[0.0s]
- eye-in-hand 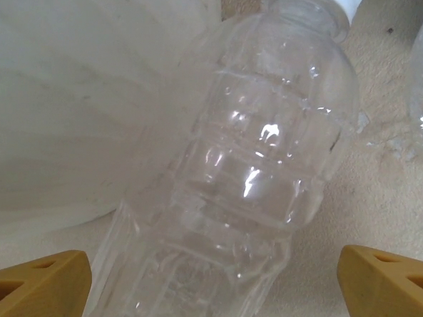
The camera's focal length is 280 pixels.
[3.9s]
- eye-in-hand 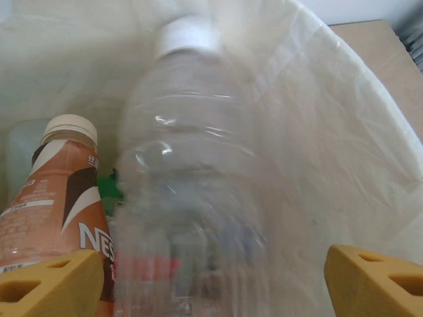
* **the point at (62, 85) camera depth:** 185mm.
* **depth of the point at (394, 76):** 575mm.
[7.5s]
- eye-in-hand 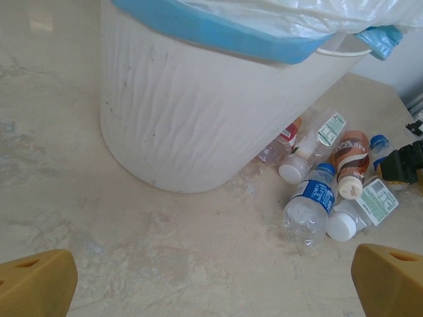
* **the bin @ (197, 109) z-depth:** 222mm.
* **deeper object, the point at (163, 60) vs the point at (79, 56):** The point at (79, 56).
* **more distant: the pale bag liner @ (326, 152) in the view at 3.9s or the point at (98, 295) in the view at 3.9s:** The pale bag liner @ (326, 152) in the view at 3.9s.
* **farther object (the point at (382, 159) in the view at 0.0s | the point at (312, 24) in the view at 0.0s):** The point at (382, 159) in the view at 0.0s.
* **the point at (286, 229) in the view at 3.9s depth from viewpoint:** 187mm.
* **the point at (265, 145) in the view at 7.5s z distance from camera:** 308mm.
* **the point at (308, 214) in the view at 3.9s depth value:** 170mm.
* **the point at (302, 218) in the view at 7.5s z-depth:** 364mm.
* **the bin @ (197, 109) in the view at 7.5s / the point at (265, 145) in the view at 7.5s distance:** 113mm.
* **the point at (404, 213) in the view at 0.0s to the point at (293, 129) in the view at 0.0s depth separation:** 37mm.
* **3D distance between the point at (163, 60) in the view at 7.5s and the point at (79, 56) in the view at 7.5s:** 301mm.
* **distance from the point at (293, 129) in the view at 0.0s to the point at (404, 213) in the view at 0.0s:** 73mm.
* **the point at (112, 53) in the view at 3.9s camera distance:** 172mm.
